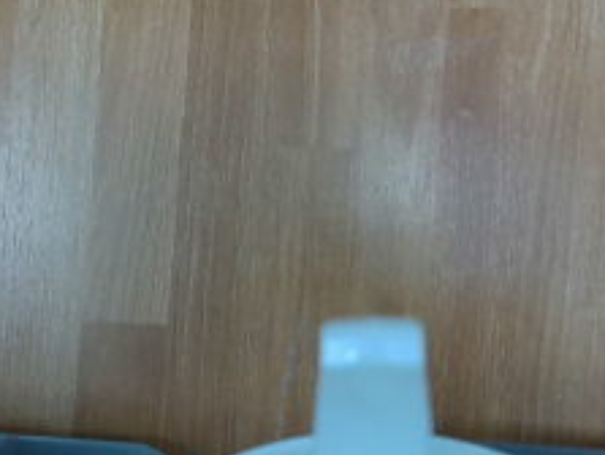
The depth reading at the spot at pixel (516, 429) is 26 cm.
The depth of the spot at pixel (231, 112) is 26 cm.
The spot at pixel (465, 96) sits 26 cm from the camera.
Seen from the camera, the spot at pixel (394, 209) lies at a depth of 26 cm.
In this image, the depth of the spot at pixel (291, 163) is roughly 26 cm.
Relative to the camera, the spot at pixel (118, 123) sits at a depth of 26 cm.
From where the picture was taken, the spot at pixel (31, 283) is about 26 cm away.
